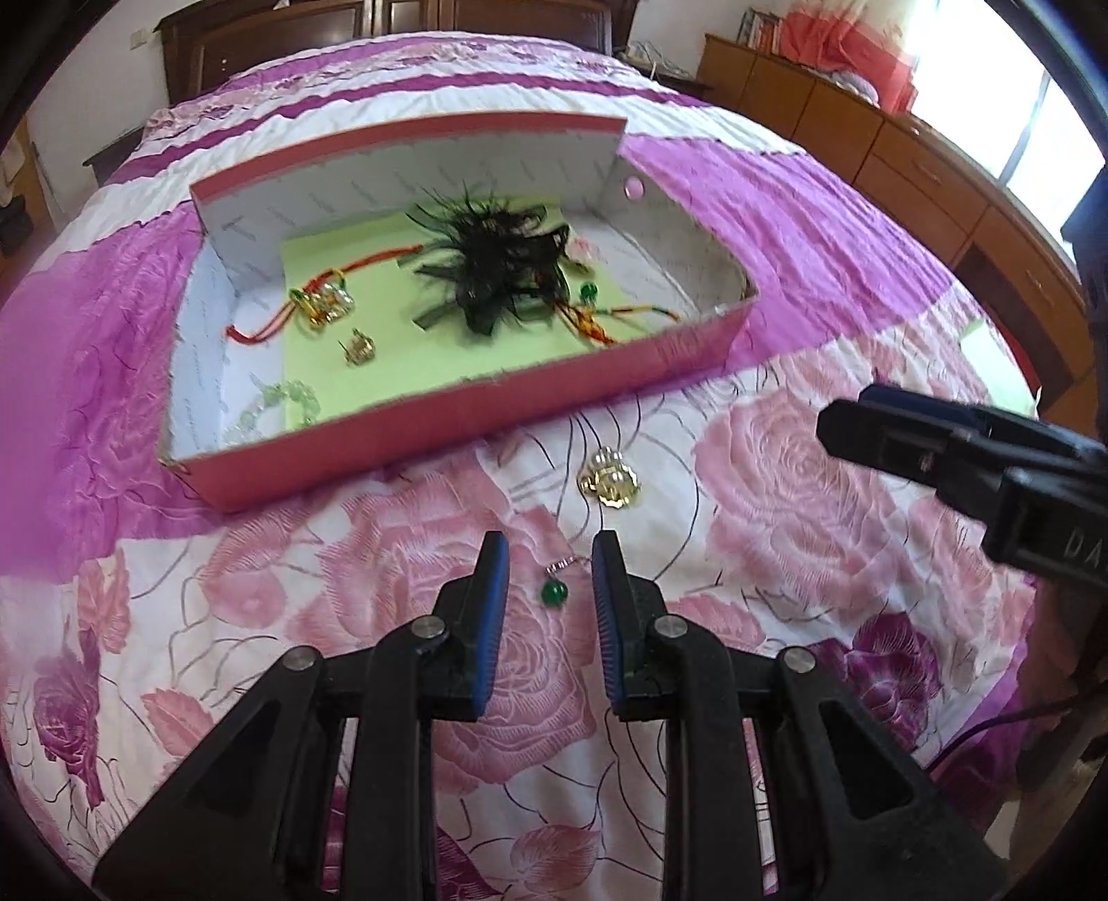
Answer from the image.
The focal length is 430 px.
Which horizontal direction must the small gold earring at pixel (359,347) itself travel to be centred in the picture?
Right

Given that the gold ornament won't move, must the small gold earring at pixel (359,347) go left or right to reach it?
Right

Relative to where the black feather hair clip is in the frame, is the open pink box at pixel (416,430) up or down?
Down

Left or right: which way does the open pink box at pixel (416,430) travel to reach the gold ornament in this shot?
Right

If the robot picked up the small gold earring at pixel (359,347), would it need to carry it left or right to reach the green bead earring at pixel (555,591)?
Right

Does the gold ornament have a width above 0.04 metres?
No

Considering the location of the small gold earring at pixel (359,347), what displacement along the camera's left/right, up/down and forward/back would the black feather hair clip at pixel (499,257) need to reach it?
Left by 0.068 metres, down by 0.044 metres, back by 0.004 metres

Assuming the black feather hair clip stays put, should the green bead earring at pixel (555,591) be carried down or up in the picture to reach it?
Up

